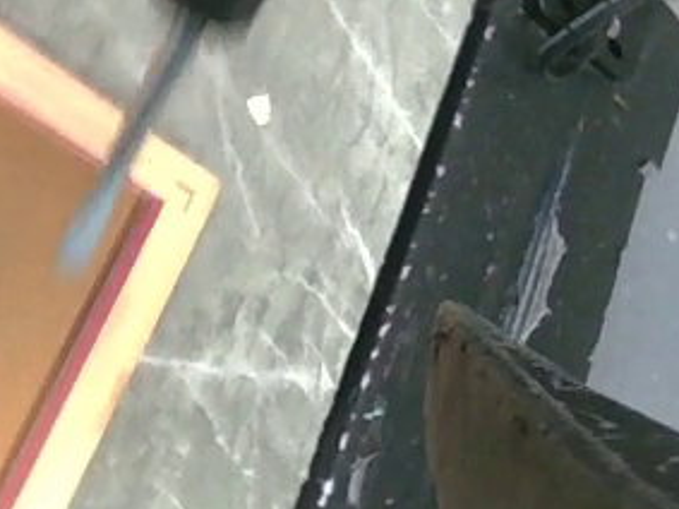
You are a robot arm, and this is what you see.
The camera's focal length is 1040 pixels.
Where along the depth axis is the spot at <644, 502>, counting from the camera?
About 8 cm.
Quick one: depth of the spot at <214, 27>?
About 12 cm.
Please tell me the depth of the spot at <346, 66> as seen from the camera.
About 36 cm.
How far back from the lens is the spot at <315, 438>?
About 36 cm.
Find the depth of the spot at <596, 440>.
About 10 cm.
